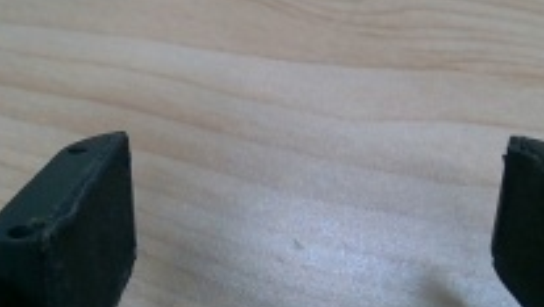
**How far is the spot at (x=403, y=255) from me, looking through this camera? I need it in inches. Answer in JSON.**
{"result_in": 4.7}

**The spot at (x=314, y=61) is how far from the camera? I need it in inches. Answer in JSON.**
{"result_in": 5.8}

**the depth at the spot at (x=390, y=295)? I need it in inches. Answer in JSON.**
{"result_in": 4.5}

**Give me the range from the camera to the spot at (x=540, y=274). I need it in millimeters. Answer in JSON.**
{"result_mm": 87}

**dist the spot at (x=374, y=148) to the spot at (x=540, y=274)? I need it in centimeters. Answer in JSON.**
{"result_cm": 5.3}

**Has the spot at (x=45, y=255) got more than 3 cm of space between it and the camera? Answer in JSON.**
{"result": true}

